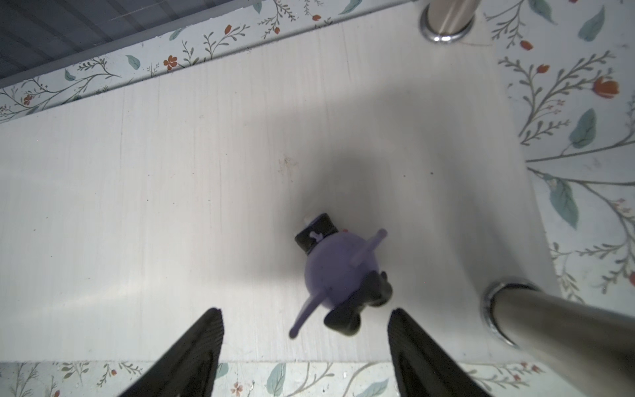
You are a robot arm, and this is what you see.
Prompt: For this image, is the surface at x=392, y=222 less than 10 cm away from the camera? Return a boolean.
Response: false

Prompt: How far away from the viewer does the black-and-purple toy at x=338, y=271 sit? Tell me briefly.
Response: The black-and-purple toy at x=338, y=271 lies at roughly 9.9 cm from the camera.

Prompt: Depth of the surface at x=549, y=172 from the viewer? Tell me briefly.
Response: The z-distance from the camera to the surface at x=549, y=172 is 17.8 cm.

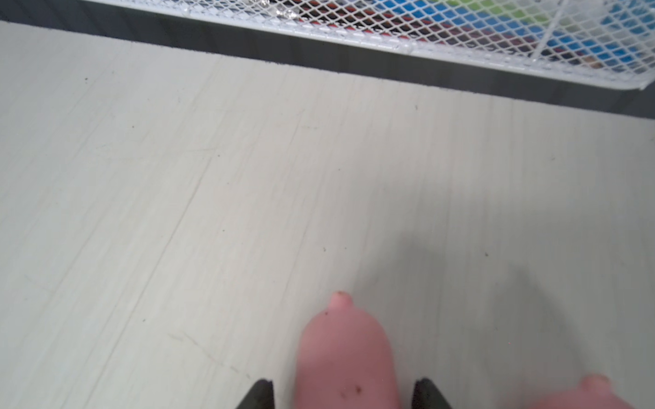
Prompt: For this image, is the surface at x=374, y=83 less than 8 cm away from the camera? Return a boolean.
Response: false

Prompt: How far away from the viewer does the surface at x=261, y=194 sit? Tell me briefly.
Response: The surface at x=261, y=194 lies at roughly 14.0 cm from the camera.

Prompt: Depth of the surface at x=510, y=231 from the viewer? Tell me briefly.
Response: The z-distance from the camera to the surface at x=510, y=231 is 12.1 cm.

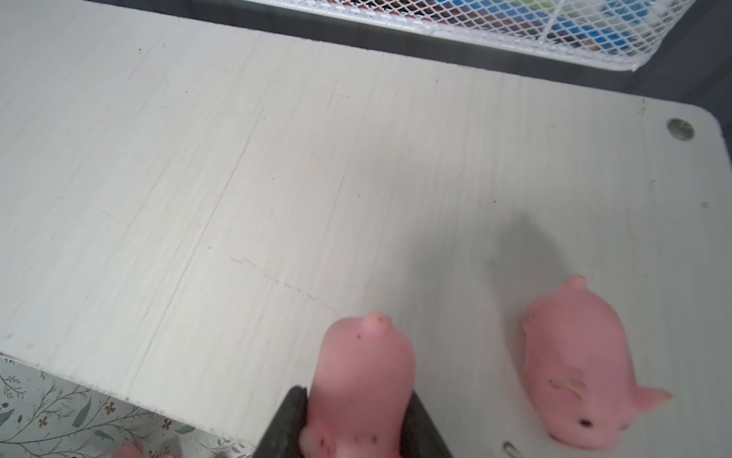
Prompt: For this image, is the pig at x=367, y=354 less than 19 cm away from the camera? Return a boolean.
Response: true

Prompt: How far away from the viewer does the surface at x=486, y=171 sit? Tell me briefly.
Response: The surface at x=486, y=171 lies at roughly 15.9 cm from the camera.

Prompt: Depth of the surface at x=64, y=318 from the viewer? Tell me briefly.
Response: The z-distance from the camera to the surface at x=64, y=318 is 12.7 cm.

